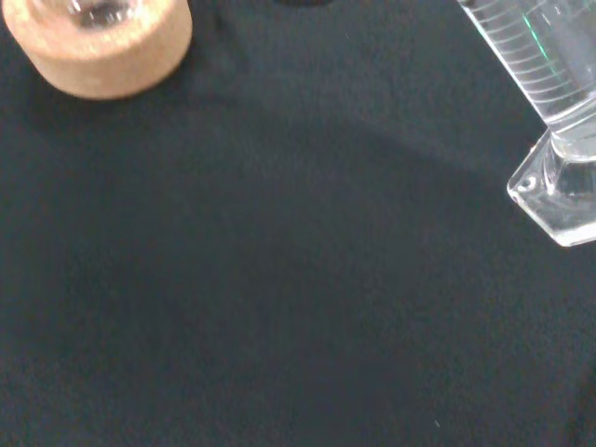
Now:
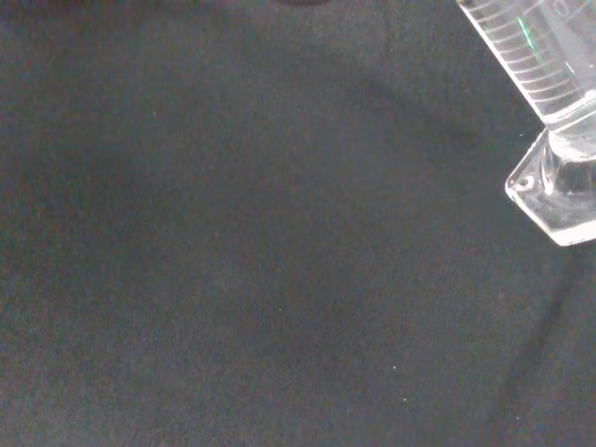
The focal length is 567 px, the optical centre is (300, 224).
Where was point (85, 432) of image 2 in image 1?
out of view
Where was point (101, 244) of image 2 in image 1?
[132, 324]
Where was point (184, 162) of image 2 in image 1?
[207, 237]
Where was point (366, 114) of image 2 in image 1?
[380, 172]
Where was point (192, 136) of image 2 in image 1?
[213, 212]
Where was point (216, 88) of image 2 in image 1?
[233, 166]
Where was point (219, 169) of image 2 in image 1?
[240, 240]
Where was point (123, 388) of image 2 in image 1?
out of view
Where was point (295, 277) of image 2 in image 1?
[324, 340]
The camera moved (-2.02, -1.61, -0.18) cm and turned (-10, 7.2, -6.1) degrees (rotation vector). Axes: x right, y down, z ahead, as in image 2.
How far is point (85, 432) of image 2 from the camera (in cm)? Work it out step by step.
Same point in image 1: out of view, so can't triangulate
Depth ≈ 21.1 cm
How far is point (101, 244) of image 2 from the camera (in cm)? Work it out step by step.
Same point in image 1: (132, 324)
Lens distortion: small
With the camera's turn undone = (132, 324) rotated by (10, -7.2, 6.1) degrees = (49, 204)
Disparity in x = 49 - 101 = -52 px
Pixels from centre = 49 - 300 = -251 px
Depth = (focal length * move right - pixels from centre * move ahead) / disparity = (567 * (-2.02) - (-251) * (-0.18)) / (-52) = (-1145.34 - 45.18) / (-52) = -1190.52 / (-52) = 22.9 cm
